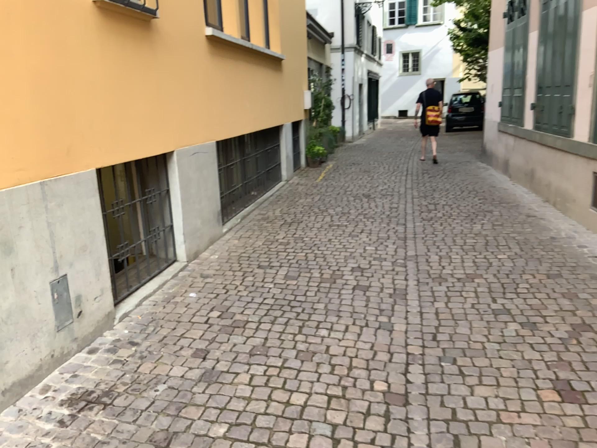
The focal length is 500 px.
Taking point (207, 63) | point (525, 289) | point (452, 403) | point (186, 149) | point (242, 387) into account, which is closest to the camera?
point (452, 403)

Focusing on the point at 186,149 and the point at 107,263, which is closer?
the point at 107,263

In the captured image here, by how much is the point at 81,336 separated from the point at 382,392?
1780 mm

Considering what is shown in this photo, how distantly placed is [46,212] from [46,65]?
781 millimetres

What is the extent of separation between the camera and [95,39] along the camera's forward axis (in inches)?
121

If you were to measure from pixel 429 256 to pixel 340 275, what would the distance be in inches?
37.3

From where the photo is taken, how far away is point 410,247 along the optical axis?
16.0ft

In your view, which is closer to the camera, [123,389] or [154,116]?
[123,389]

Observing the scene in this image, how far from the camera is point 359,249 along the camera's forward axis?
16.0 feet

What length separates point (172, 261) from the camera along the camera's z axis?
4.45 meters

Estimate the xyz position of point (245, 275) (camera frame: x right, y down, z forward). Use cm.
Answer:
(-41, 43, 420)

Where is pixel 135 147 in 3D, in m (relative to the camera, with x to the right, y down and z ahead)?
(-1.14, -0.56, 3.60)

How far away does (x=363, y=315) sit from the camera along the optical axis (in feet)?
11.3

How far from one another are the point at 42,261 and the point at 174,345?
0.91 meters

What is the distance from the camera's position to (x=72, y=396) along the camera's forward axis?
253 centimetres

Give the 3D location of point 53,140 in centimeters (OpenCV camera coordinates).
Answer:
(-130, -46, 271)

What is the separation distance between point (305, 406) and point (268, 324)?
92 cm

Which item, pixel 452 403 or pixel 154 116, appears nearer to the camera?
pixel 452 403

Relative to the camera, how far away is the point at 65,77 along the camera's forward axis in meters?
2.81

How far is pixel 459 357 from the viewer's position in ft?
9.38

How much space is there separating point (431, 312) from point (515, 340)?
1.95 feet

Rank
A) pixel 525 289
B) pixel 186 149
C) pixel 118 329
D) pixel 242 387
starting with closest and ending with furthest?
pixel 242 387
pixel 118 329
pixel 525 289
pixel 186 149

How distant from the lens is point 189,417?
93.0 inches
